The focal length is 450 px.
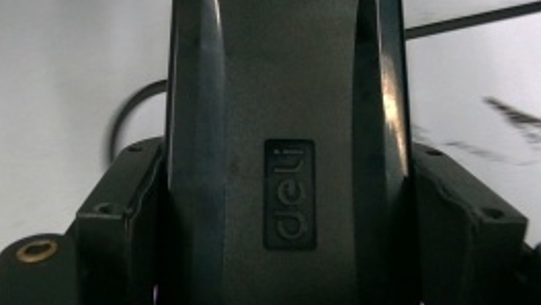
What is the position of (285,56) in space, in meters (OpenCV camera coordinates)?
(0.003, -0.018, 0.082)

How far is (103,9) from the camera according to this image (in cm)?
12.2

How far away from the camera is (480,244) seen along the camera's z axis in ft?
0.213

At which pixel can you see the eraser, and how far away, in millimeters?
[281,97], 81 millimeters

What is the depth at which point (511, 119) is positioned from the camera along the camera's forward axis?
12.7cm

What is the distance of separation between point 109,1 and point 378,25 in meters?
0.079

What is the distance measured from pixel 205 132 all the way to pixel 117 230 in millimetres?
25

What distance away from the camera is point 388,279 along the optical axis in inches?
3.06

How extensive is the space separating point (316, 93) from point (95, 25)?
0.074 metres

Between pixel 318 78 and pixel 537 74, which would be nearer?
pixel 318 78

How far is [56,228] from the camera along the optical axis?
0.109 m

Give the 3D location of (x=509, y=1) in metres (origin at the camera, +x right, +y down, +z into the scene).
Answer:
(0.071, -0.046, 0.137)

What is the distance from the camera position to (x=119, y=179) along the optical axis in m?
0.074

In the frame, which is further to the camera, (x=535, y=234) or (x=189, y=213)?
(x=535, y=234)

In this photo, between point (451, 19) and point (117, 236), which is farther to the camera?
point (451, 19)

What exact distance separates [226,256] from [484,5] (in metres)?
0.112

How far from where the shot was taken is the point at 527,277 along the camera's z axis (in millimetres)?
65

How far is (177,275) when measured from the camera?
0.076 m
